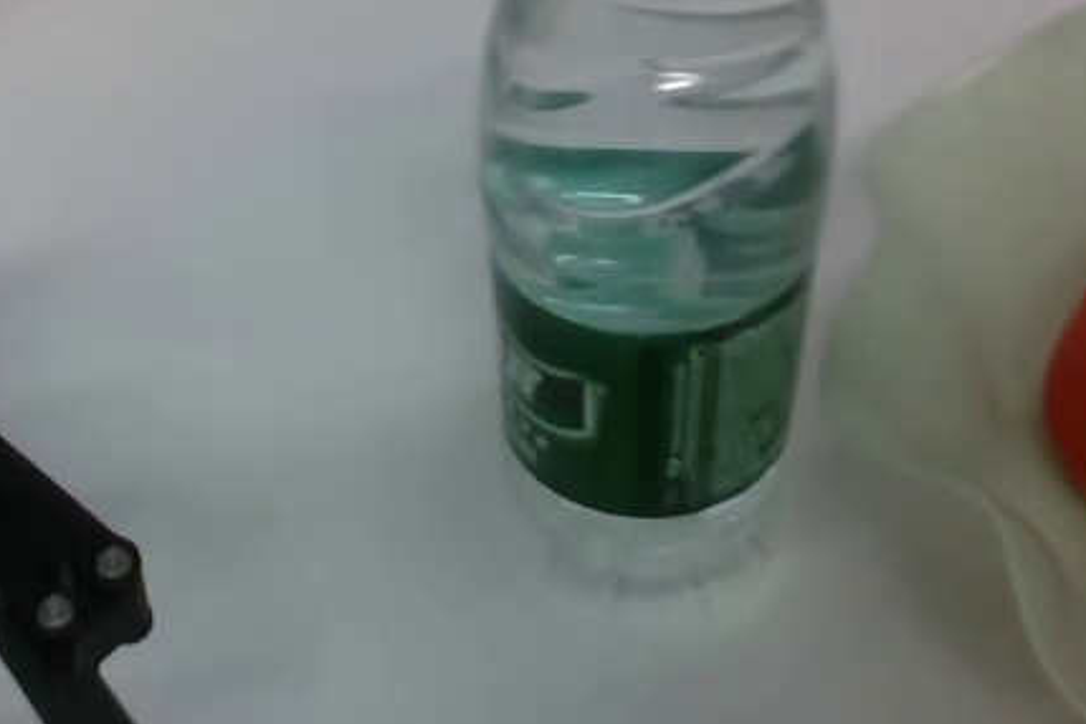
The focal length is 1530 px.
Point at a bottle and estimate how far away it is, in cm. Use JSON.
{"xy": [659, 92], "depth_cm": 22.7}
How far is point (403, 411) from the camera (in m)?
0.358
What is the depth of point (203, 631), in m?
0.324
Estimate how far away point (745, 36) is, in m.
0.223
